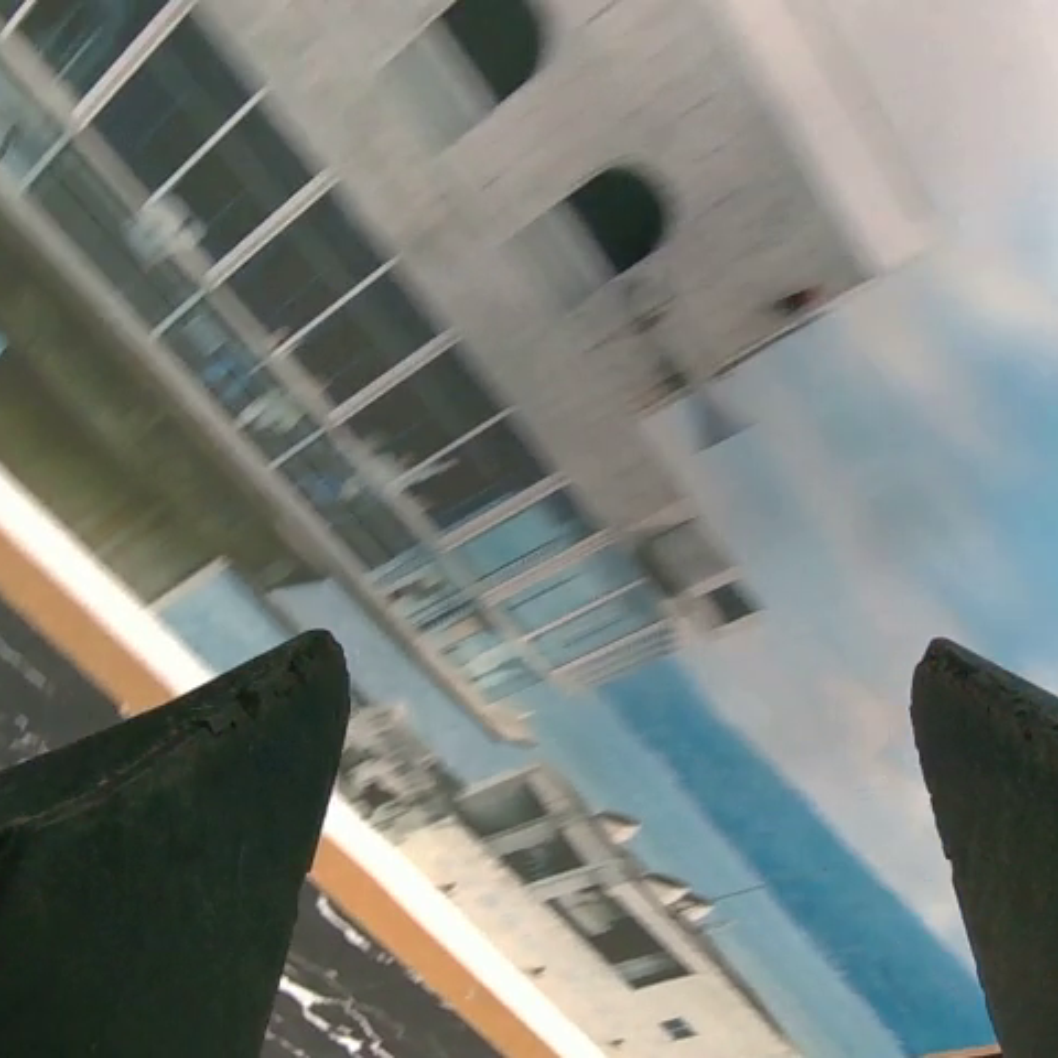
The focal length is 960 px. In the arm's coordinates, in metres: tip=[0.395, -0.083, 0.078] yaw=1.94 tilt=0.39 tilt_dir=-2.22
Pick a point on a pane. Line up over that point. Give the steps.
Pane: at (375, 329)
Spot straight below the gripper: (688, 485)
Gap right in the image ≈ -0.064 m
Gap up in the image ≈ 0.028 m
Image right, in the arm's axes = (cos(yaw), sin(yaw)) = (cos(1.94), sin(1.94)) = (-0.361, 0.933)
Image up, in the arm's axes = (-sin(yaw), cos(yaw)) = (-0.933, -0.361)
Move = gap right × image right + gap up × image up = -0.064 × (-0.361, 0.933) + 0.028 × (-0.933, -0.361) = (-0.003, -0.070) m
Goal = tip + move = (0.395, -0.083) + (-0.003, -0.070) = (0.392, -0.153) m
Distance to move = √((-0.003)² + (-0.070)²) = 0.070 m
Lined up before the move (within 0.02 m)? 0.070 ≥ 0.02, so no
